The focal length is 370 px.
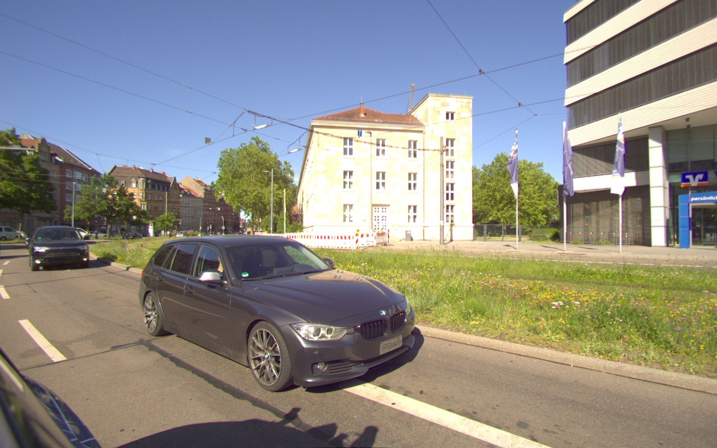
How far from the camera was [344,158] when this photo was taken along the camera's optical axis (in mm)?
39659

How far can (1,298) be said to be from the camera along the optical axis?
8491 millimetres

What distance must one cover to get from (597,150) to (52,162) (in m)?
97.6

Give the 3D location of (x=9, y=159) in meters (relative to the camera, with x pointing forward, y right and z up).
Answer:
(42.09, -38.86, 6.98)

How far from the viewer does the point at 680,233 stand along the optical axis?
2646cm

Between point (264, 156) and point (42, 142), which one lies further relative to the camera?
point (42, 142)

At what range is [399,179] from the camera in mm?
40677

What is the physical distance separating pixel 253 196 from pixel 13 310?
5267 centimetres

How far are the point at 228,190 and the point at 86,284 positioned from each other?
49974 millimetres

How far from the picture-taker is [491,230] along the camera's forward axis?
68956 millimetres

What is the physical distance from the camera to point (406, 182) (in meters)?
40.8

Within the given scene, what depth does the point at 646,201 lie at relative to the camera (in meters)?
28.6

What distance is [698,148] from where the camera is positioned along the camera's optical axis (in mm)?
26154

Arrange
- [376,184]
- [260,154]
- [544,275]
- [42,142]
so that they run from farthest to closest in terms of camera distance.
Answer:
1. [42,142]
2. [260,154]
3. [376,184]
4. [544,275]

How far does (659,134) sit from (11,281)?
1400 inches

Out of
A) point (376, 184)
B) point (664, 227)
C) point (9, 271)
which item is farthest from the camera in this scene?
point (376, 184)

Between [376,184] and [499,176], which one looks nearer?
[376,184]

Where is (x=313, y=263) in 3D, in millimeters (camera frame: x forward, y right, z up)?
(5268, -559, -555)

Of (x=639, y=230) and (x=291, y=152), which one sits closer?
(x=291, y=152)

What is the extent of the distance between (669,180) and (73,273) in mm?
35893

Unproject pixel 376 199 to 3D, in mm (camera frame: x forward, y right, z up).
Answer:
(40205, 2567, 2419)

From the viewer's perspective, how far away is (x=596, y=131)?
29.6 m

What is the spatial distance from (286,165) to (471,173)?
36429mm
